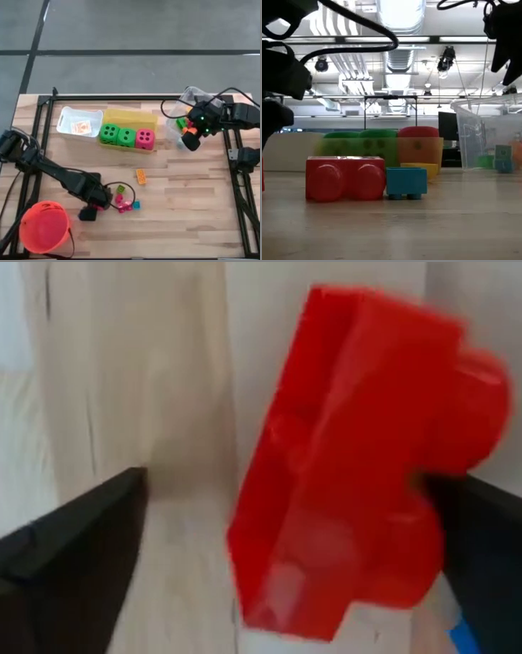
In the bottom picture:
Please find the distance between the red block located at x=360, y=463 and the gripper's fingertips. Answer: 3.4 cm
